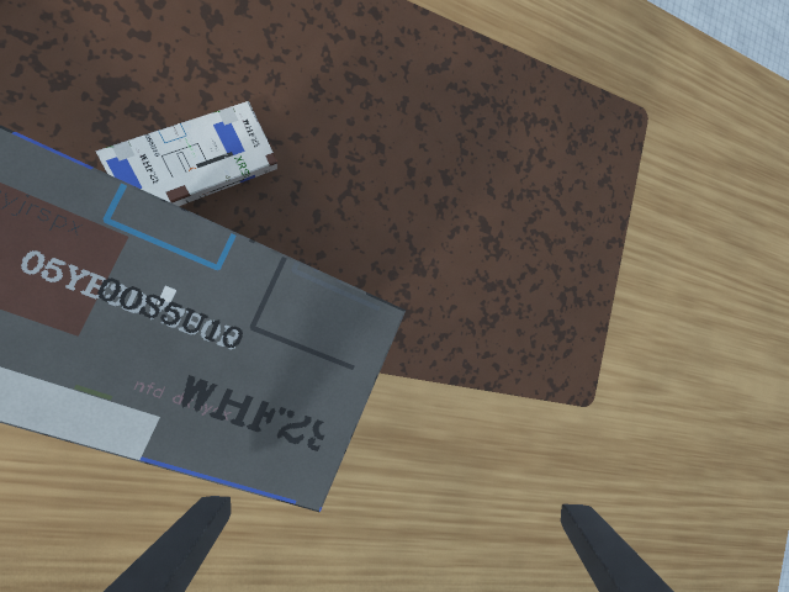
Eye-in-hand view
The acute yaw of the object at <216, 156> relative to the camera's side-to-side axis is 25 degrees.
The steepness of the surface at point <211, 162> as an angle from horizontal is 0 degrees.
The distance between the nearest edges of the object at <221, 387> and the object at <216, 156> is 0.3 in.
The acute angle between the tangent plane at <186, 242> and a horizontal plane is 0 degrees.
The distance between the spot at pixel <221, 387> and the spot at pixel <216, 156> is 8.3 in.
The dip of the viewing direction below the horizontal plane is 73 degrees.
